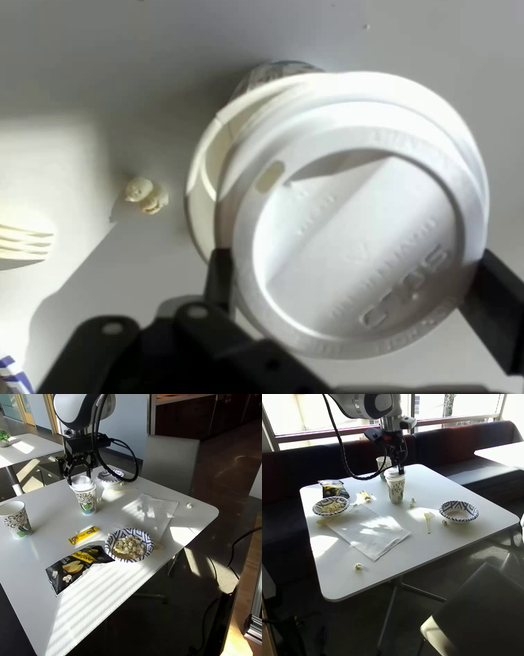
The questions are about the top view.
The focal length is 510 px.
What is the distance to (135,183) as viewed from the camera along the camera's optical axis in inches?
11.13

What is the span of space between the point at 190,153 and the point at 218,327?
7.26 inches

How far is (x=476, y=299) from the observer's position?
0.15 metres

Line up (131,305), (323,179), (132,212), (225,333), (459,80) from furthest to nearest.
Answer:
(131,305), (132,212), (459,80), (323,179), (225,333)

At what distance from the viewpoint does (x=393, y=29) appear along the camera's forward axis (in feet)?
0.87

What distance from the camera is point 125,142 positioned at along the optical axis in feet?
0.92

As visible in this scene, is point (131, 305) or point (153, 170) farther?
point (131, 305)

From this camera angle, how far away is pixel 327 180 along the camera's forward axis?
148 mm

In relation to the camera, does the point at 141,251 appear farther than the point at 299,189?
Yes

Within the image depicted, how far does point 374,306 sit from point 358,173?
0.04m

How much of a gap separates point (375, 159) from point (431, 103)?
0.03 m

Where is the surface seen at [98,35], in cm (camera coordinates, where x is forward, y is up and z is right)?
(25.8, 8.1, -8.2)

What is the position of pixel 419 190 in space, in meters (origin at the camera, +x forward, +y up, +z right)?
(0.148, 0.002, 0.046)

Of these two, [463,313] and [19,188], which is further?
[19,188]

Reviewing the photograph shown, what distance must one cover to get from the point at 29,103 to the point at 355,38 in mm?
174

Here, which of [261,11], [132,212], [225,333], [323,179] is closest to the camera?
[225,333]

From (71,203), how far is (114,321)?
7.87 inches

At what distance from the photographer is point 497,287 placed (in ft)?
0.46

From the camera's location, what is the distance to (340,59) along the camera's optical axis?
0.27m

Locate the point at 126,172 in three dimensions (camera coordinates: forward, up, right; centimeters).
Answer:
(28.9, 1.4, -7.7)

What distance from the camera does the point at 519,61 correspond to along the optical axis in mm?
276

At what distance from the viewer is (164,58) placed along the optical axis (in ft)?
0.87

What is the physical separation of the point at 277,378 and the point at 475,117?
0.24 meters
